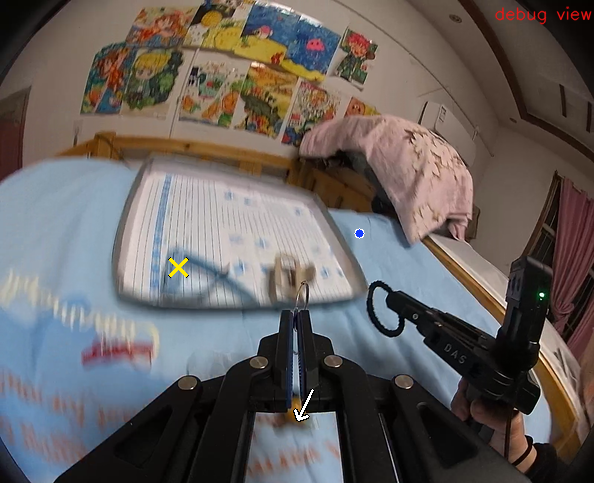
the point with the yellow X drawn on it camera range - 20.3 cm
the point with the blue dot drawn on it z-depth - 50.5 cm
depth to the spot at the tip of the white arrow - 15.5 cm
